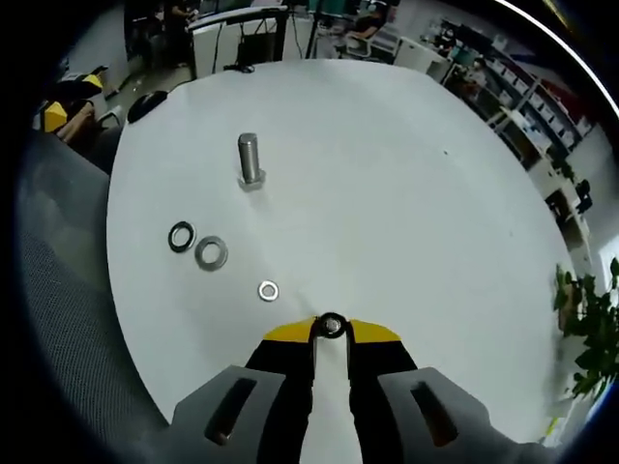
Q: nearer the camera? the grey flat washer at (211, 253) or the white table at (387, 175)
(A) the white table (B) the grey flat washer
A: B
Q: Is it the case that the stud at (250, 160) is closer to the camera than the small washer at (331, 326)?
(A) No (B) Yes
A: A
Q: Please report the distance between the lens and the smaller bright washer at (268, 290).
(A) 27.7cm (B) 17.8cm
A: B
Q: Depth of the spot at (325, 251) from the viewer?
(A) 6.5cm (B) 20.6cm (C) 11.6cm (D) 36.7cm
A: B
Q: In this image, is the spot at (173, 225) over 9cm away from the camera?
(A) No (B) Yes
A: B
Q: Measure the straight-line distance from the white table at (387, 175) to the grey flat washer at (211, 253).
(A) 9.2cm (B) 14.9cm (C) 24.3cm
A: C
